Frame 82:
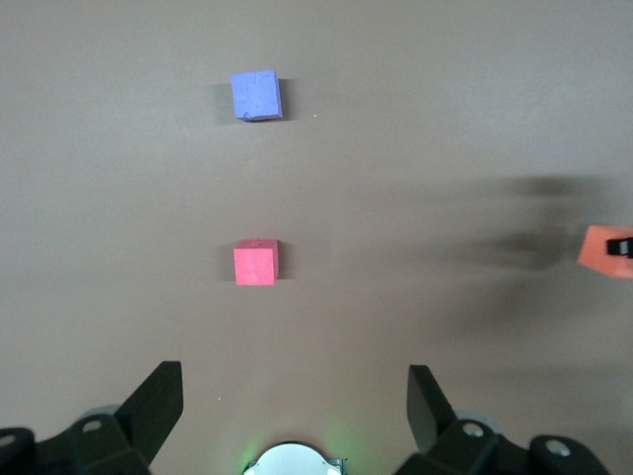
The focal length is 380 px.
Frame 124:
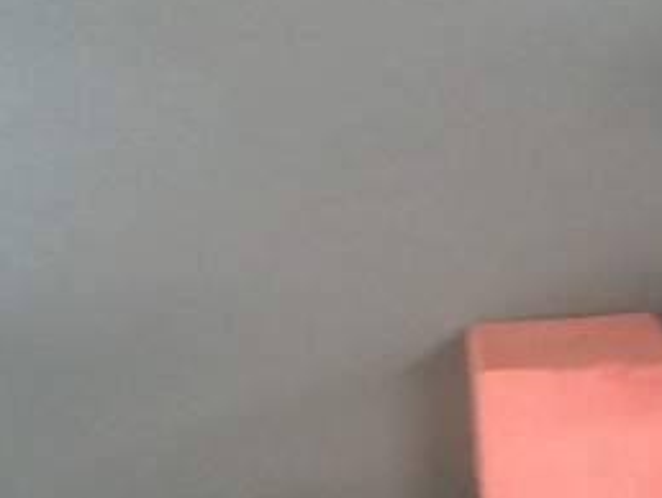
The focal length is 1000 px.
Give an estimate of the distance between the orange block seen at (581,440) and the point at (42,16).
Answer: 212 mm
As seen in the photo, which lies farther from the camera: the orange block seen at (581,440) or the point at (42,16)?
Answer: the point at (42,16)
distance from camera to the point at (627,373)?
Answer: 275 mm
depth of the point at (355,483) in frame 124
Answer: 347 mm
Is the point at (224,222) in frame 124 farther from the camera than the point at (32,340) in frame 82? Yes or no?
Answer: no
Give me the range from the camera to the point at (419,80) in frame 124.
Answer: 320 mm
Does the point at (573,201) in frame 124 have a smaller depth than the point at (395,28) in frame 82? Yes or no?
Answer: yes
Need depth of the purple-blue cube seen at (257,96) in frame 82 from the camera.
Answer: 533 mm
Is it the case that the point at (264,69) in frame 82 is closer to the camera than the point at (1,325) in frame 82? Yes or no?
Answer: yes
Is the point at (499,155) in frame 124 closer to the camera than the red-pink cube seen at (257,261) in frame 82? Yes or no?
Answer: yes
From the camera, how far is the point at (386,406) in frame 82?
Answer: 711 mm
